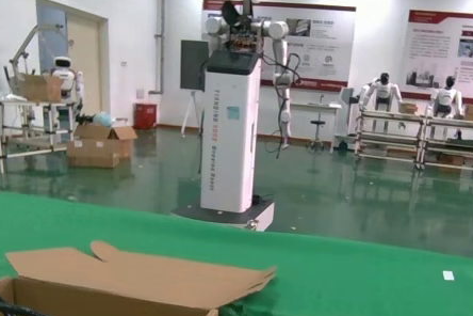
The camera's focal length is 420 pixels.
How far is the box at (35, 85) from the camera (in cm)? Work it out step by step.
Actual size ≈ 28.7 cm
Opposite edges: (35, 75), (35, 101)
Size in pixels = 101 − 75 = 26 px
Depth = focal length × actual size / size in pixels = 420 × 28.7 / 26 = 463.6 cm
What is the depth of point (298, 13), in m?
6.300
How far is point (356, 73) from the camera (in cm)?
648.3
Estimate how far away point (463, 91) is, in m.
6.319
